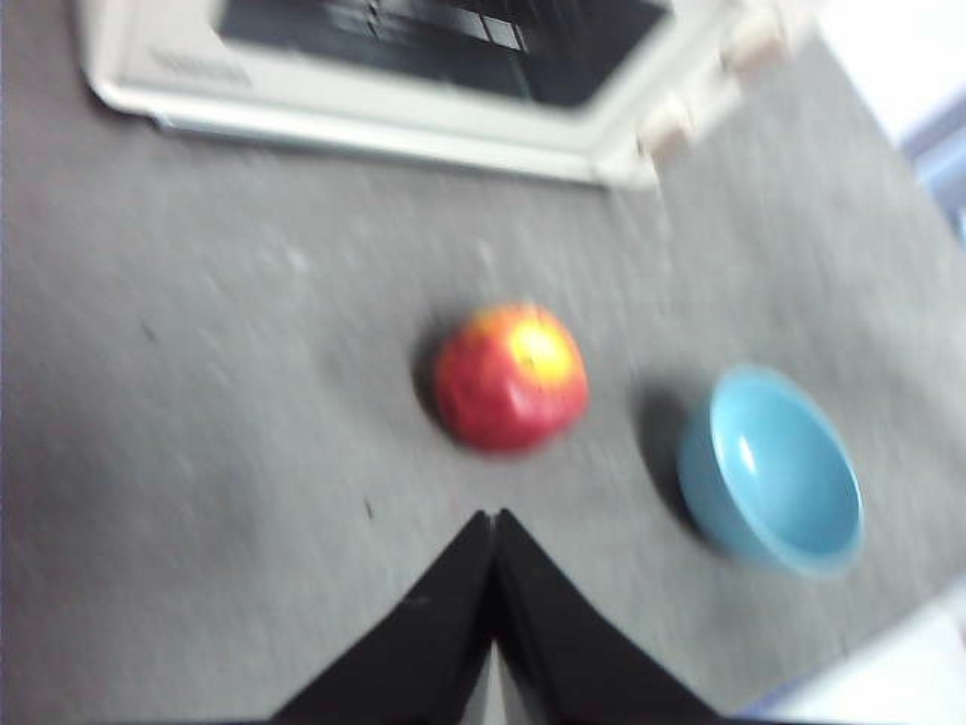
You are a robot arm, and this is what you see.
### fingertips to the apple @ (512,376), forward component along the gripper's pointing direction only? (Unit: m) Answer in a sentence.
Only counting the approach direction, the apple @ (512,376) is forward of the fingertip plane by 0.194 meters.

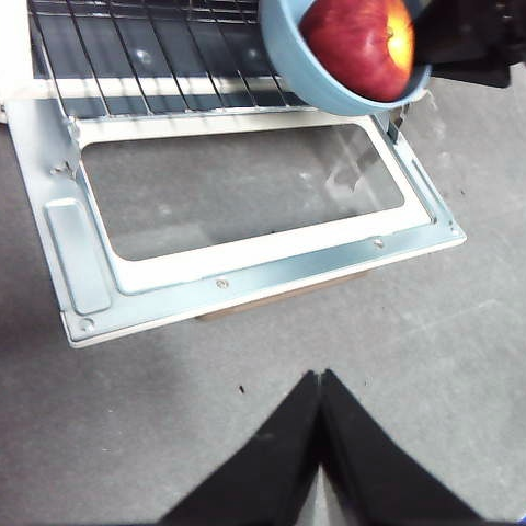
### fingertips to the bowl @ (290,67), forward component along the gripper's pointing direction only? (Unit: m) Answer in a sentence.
Only counting the approach direction, the bowl @ (290,67) is forward of the fingertip plane by 0.244 meters.

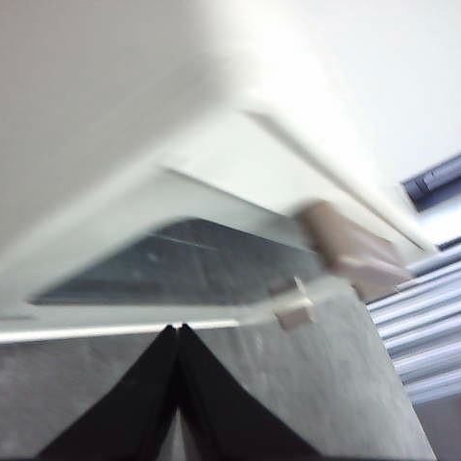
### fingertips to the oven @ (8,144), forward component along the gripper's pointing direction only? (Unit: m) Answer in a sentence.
Only counting the approach direction, the oven @ (8,144) is forward of the fingertip plane by 0.027 meters.

